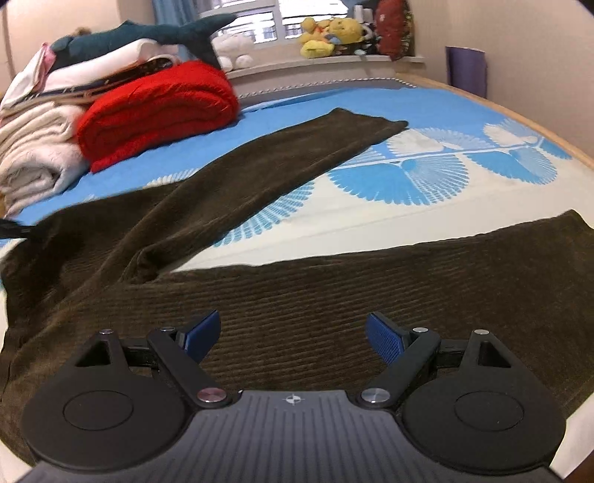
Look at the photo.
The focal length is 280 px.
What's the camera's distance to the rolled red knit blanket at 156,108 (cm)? about 68.9 cm
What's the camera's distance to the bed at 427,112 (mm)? about 700 mm
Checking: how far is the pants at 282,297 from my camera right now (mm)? about 263 mm
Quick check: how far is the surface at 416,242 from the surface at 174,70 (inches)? about 34.9 in
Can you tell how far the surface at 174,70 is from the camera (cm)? about 70.9 cm
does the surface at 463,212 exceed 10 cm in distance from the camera yes
